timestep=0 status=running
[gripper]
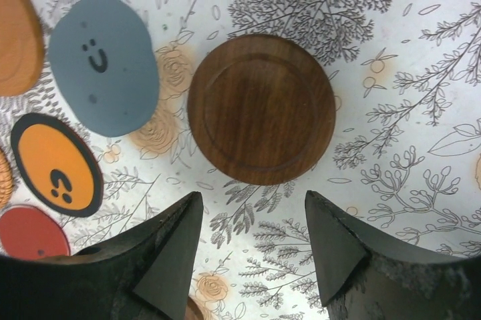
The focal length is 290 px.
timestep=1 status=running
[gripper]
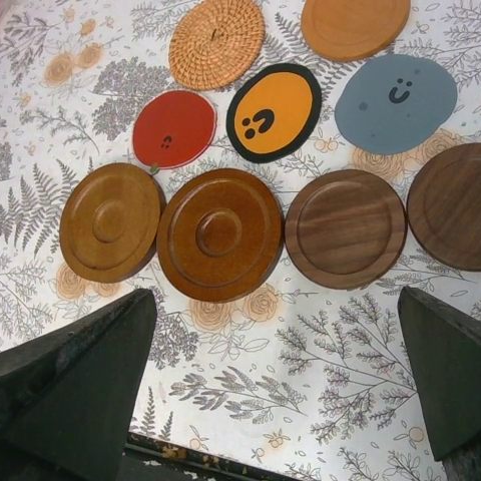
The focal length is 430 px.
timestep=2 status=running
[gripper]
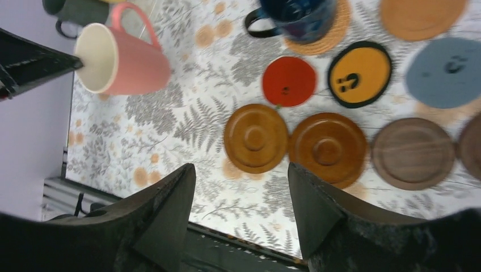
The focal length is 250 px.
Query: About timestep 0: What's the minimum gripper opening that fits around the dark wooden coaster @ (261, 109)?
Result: Roughly 0.090 m.
